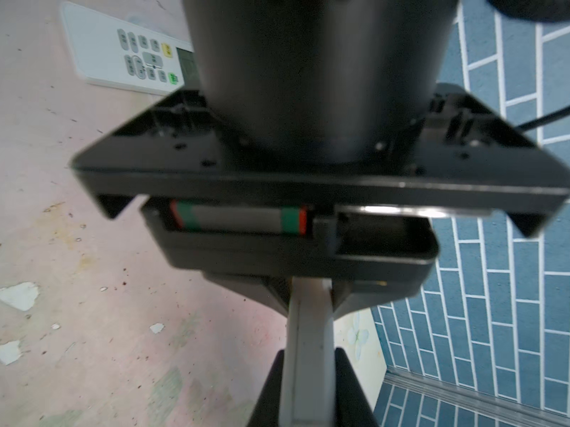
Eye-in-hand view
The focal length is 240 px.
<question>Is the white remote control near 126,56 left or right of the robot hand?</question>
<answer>left</answer>
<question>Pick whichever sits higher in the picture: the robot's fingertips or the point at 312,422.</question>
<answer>the robot's fingertips</answer>
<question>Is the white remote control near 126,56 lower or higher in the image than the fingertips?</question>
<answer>higher</answer>
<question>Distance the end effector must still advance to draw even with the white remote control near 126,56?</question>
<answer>around 201 millimeters</answer>
